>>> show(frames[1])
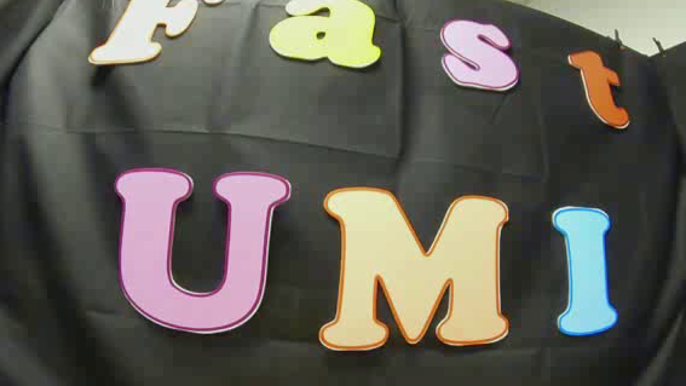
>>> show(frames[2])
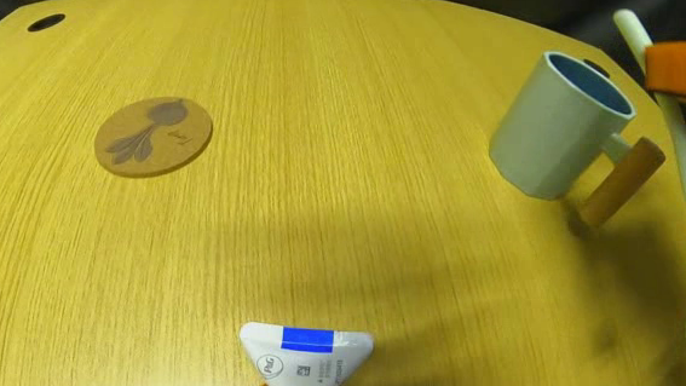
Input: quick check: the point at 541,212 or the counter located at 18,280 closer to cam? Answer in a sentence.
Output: The counter located at 18,280 is closer to the camera.
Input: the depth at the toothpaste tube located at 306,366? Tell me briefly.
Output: 11.8 cm, roughly.
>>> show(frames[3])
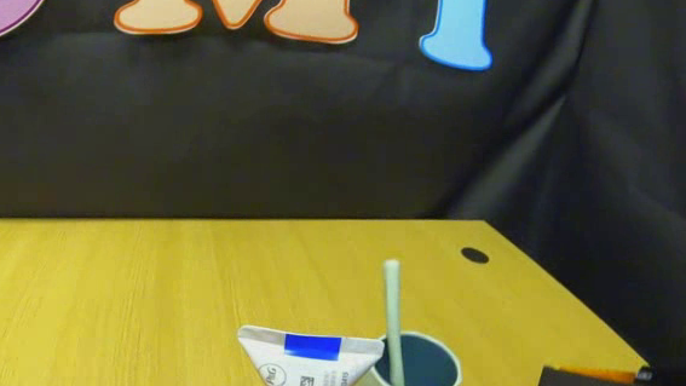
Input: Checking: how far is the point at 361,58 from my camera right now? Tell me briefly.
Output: Around 58.5 cm.
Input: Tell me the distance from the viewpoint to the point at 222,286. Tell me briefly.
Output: About 46.2 cm.
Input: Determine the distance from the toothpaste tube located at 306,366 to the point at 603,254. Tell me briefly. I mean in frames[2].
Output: Close to 24.7 cm.
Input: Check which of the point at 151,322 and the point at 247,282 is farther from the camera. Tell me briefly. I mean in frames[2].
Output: the point at 247,282
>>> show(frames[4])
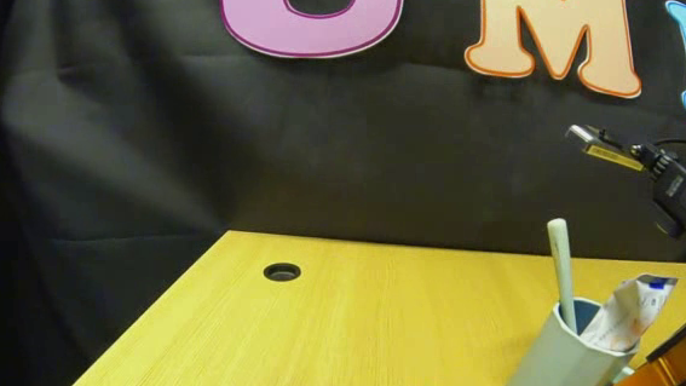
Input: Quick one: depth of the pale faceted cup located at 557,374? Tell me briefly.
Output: About 22.2 cm.
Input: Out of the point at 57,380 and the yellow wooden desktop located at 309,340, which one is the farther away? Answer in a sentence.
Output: That's the point at 57,380.
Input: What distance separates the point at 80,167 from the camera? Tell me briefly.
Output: Roughly 56.8 cm from the viewpoint.
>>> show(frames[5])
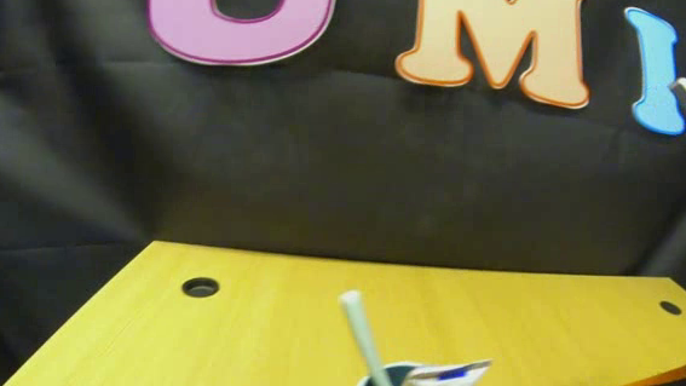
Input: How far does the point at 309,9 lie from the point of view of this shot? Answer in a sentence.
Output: The point at 309,9 sits about 49.4 cm away.
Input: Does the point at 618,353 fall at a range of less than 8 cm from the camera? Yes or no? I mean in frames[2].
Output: no
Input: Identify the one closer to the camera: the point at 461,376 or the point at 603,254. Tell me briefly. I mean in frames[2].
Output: Closer: the point at 461,376
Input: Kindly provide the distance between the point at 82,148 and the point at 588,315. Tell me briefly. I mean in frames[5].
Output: Somewhere around 89.9 cm.
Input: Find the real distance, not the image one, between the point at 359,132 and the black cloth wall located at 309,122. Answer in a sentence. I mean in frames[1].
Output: It comes to 10.2 cm.
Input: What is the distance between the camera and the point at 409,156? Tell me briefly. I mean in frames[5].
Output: 58.4 cm, roughly.
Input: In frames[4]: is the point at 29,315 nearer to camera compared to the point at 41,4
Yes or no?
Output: no
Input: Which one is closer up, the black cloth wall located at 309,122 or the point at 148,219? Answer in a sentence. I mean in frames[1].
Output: The point at 148,219 is closest.
